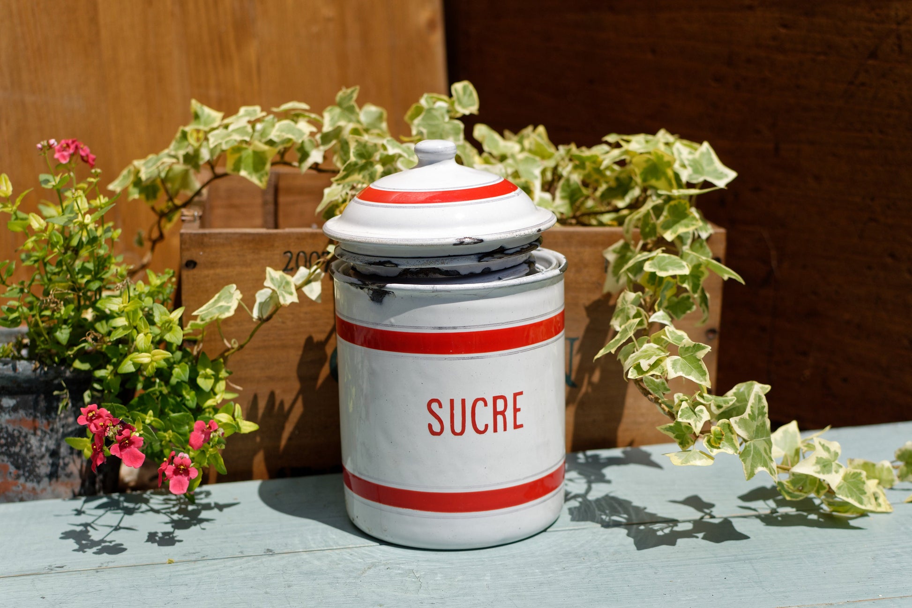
need width of the stacked enamel pot at [450, 356] 12.1 cm
Which object is longer along its longest side, the stacked enamel pot at [450, 356] or the wooden crate at [308, 331]? The wooden crate
What's the 3D distance the domed lid at [438, 211] to the wooden crate at [308, 331]? 16.1 cm
How long is the domed lid at [438, 211], measured along its longest visible side? 12.0 cm
